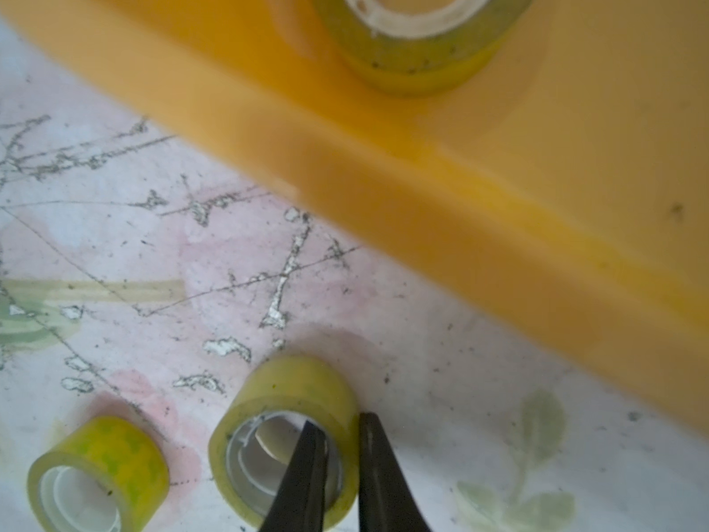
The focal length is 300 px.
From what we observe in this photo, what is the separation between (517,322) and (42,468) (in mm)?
168

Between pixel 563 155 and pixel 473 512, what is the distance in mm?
106

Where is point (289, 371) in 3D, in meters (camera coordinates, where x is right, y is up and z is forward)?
(-0.020, -0.030, 0.091)

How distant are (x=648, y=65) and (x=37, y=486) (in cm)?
21.9

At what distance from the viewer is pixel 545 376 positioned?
0.090 m

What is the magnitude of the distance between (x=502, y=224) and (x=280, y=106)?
68 mm

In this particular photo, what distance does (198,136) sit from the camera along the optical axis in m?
0.089

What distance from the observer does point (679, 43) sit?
0.068 metres

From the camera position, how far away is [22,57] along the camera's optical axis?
0.298ft

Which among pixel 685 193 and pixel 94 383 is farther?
pixel 94 383

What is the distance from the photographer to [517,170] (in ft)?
0.250

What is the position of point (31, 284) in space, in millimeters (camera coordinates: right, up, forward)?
(-125, -7, 108)

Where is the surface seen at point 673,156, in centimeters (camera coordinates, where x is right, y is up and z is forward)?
(7.3, 2.3, 7.2)

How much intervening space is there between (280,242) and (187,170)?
0.121 ft

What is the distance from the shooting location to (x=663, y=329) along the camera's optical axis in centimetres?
8.3

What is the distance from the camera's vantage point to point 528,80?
7.3 cm

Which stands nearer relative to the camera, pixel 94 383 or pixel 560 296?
pixel 560 296

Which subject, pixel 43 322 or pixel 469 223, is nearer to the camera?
pixel 469 223

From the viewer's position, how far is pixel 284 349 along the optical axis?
0.100 m

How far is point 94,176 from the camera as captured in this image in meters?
0.096

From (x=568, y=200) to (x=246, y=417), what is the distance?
0.100m
